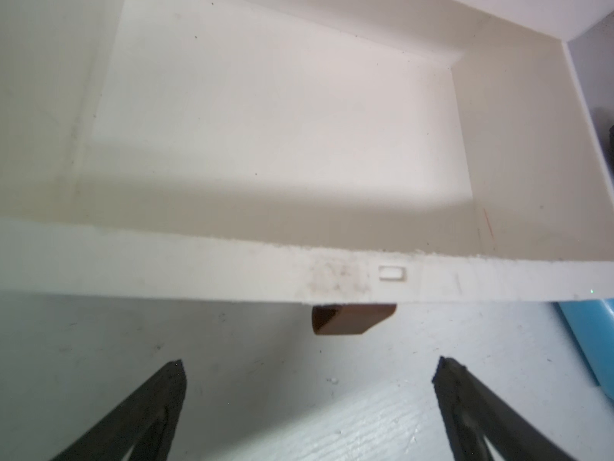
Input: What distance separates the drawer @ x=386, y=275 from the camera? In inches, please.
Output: 3 in.
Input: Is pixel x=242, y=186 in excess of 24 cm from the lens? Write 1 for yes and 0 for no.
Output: 0
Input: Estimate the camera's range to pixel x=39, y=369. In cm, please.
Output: 11 cm.
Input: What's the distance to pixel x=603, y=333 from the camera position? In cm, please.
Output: 17 cm.
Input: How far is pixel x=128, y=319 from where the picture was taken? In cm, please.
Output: 12 cm.
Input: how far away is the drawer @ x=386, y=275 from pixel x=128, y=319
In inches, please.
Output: 4 in.
